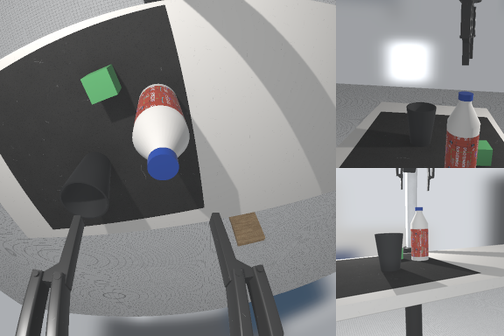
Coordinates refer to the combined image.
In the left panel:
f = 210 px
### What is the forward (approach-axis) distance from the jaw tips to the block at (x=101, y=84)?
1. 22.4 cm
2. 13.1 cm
1.

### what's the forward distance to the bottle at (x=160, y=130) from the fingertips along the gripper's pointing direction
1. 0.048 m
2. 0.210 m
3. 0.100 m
3.

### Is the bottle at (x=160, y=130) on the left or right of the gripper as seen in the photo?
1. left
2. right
2.

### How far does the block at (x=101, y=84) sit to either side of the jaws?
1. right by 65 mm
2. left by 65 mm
2.

